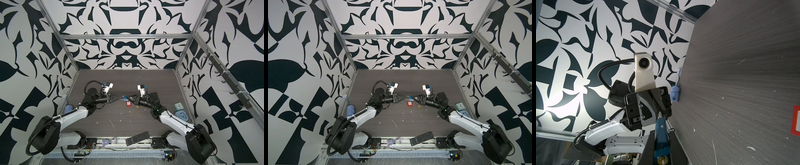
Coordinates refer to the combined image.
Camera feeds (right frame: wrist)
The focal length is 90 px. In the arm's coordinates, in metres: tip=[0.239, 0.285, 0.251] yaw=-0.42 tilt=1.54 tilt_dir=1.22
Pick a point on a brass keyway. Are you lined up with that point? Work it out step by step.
Brass keyway: pixel (661, 159)
Spot straight below the gripper: (661, 136)
Offset right in the picture ≈ 0.019 m
Offset up in the picture ≈ -0.028 m
Picture right, in the arm's axes = (cos(yaw), sin(yaw)) = (cos(-0.42), sin(-0.42)) = (0.913, -0.408)
Picture up, in the arm's axes = (-sin(yaw), cos(yaw)) = (0.408, 0.913)
Move = offset right * picture right + offset up * picture up = 0.019 * (0.913, -0.408) + (-0.028) * (0.408, 0.913) = (0.006, -0.033) m
Goal = tip + move = (0.239, 0.285) + (0.006, -0.033) = (0.245, 0.252) m
Length of the move = sqrt(0.006^2 + (-0.033)^2) = 0.034 m
Lined up (within 0.02 m)? 0.034 >= 0.02, so no
